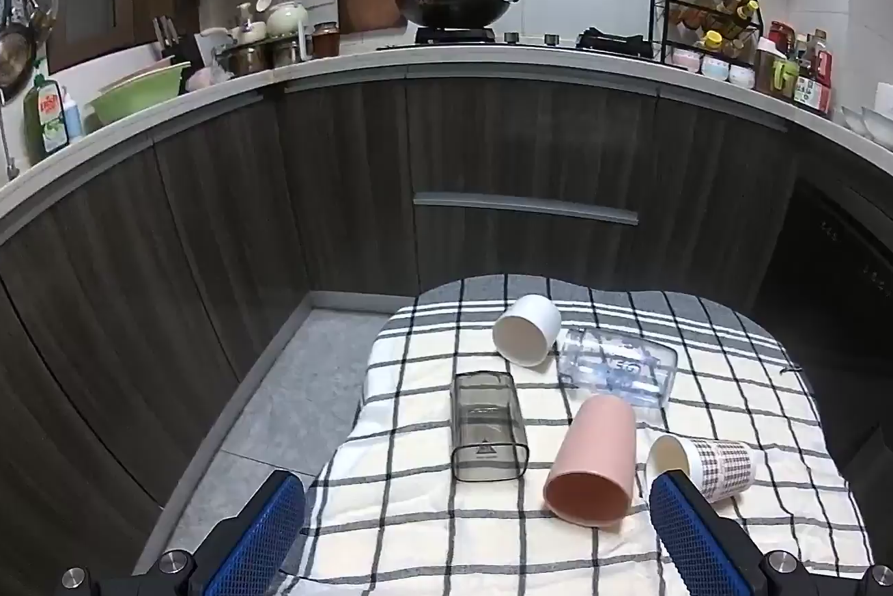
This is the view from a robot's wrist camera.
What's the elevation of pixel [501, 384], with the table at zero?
Around 42 mm.
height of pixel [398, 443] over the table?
Around 0 mm.
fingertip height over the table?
Around 216 mm.
